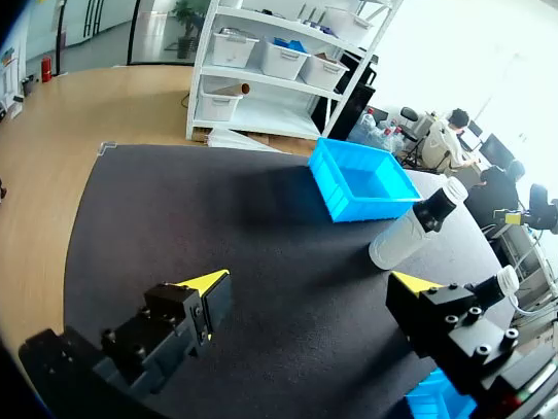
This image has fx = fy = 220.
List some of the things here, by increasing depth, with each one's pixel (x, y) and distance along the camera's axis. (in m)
1. white bottle: [409, 233], 0.310 m
2. blue plastic bin: [355, 181], 0.508 m
3. white plastic bin: [230, 49], 1.028 m
4. white metal shelf: [303, 29], 1.053 m
5. white plastic bin: [350, 28], 1.107 m
6. white metal shelf: [251, 74], 1.159 m
7. white plastic bin: [281, 62], 1.170 m
8. cardboard tube: [242, 89], 1.257 m
9. white plastic bin: [214, 107], 1.286 m
10. white plastic bin: [319, 72], 1.302 m
11. white metal shelf: [250, 114], 1.554 m
12. black office chair: [410, 114], 2.058 m

